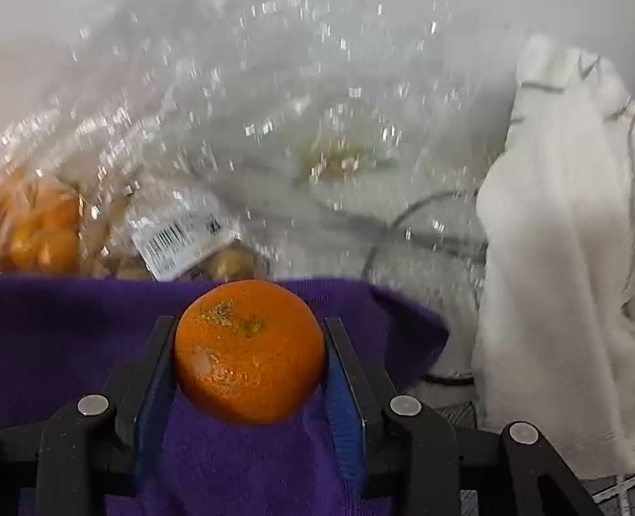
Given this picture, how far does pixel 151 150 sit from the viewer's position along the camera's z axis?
23.2cm

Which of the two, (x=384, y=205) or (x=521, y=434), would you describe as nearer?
(x=521, y=434)

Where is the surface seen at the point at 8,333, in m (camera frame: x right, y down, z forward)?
(-0.195, 0.054, 0.203)

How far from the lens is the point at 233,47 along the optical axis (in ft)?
0.683

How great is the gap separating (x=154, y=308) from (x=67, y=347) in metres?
0.068

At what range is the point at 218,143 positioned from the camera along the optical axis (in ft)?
0.770

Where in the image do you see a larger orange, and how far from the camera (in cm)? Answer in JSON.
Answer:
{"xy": [248, 351], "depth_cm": 9.9}

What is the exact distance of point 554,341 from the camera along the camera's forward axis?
0.484ft

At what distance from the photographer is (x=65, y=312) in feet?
0.663

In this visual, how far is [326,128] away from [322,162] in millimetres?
21

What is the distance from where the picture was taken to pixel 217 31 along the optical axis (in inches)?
8.47

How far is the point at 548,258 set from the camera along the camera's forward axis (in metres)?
0.159

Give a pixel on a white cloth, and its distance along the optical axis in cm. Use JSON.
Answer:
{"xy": [583, 303], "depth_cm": 13.8}

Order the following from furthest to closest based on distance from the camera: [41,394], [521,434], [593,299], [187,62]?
[187,62] → [41,394] → [593,299] → [521,434]

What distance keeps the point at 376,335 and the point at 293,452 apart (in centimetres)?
6.6

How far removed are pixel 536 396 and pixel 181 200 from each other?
0.678 ft

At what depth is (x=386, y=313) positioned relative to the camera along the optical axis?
0.192m

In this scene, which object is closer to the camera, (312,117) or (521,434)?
(521,434)

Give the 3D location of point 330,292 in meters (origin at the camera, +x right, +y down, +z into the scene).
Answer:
(0.006, 0.016, 0.191)
